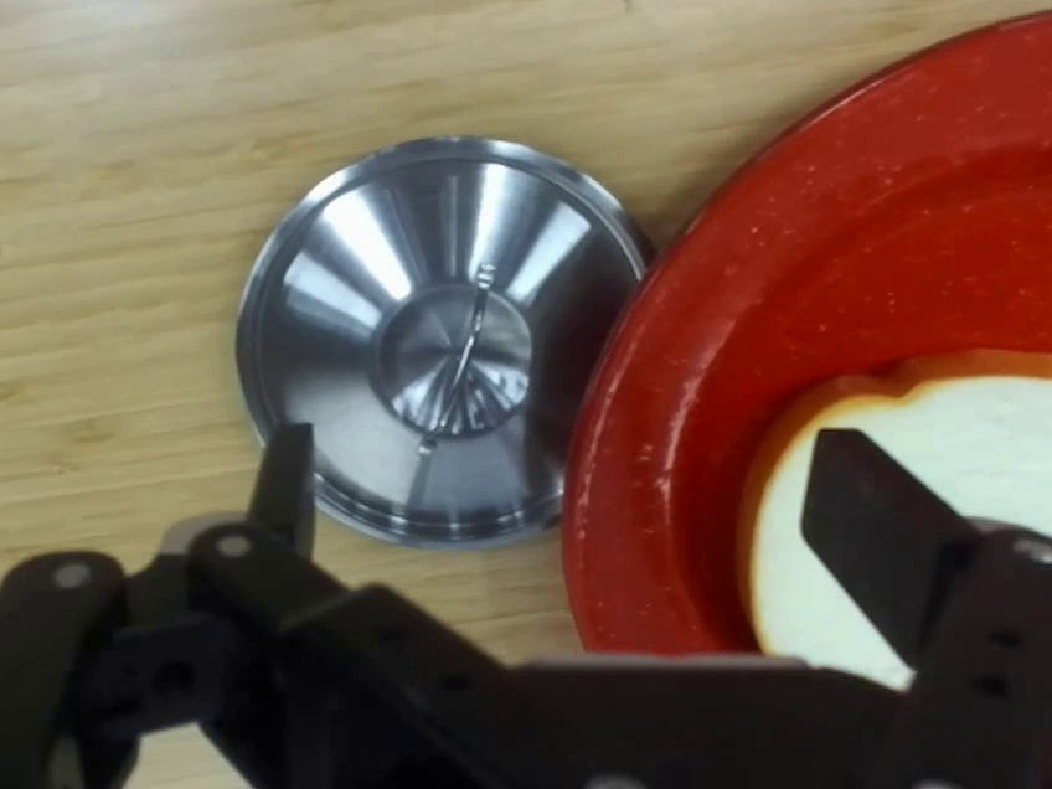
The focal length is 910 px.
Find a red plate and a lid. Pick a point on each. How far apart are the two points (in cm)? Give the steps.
Red plate: at (907, 231), depth ≈ 24.9 cm
Lid: at (445, 343), depth ≈ 25.5 cm
Gap across the image ≈ 13.0 cm
Depth gap = 25.5 − 24.9 = 0.6 cm
Distance = √(gap across the image² + depth gap²) = √(13.0² + 0.6²) = 13.0 cm
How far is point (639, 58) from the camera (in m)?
0.233
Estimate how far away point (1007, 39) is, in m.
0.215
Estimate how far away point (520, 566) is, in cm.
28.9
